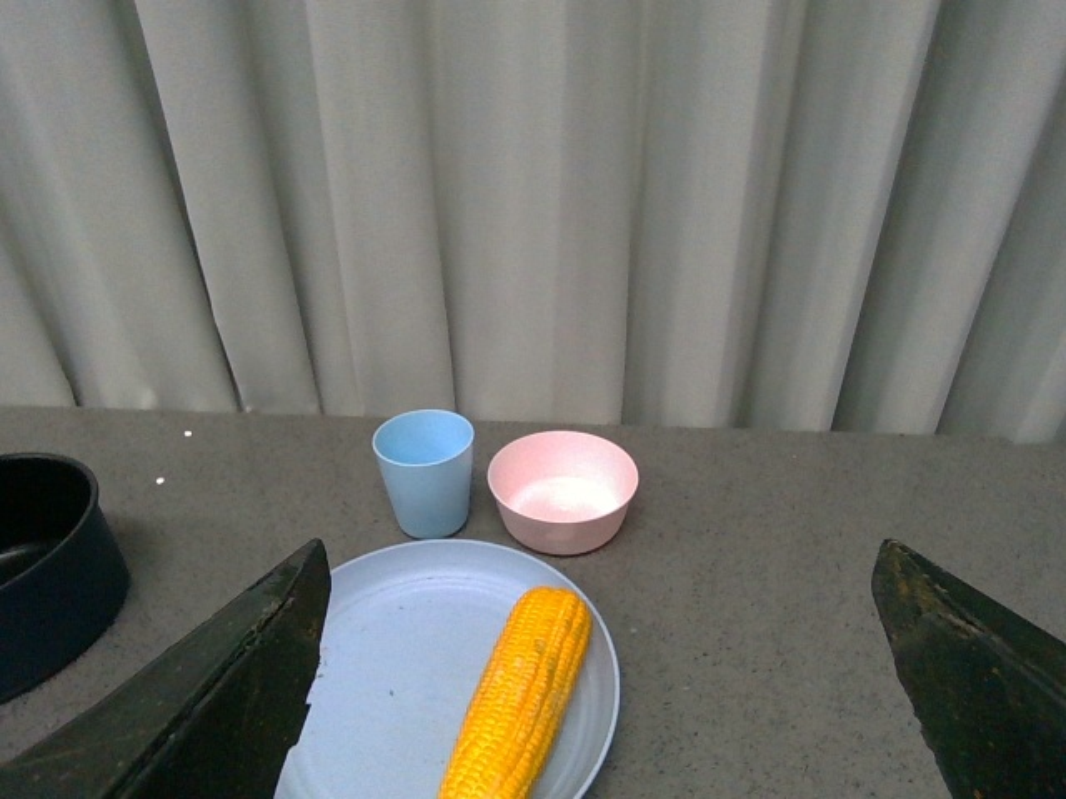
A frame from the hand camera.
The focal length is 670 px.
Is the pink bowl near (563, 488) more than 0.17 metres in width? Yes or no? no
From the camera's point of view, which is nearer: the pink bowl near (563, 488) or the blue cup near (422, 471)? blue cup
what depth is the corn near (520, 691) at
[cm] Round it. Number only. 35
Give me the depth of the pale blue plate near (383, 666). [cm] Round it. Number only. 42
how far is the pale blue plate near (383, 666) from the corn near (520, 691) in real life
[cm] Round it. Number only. 11
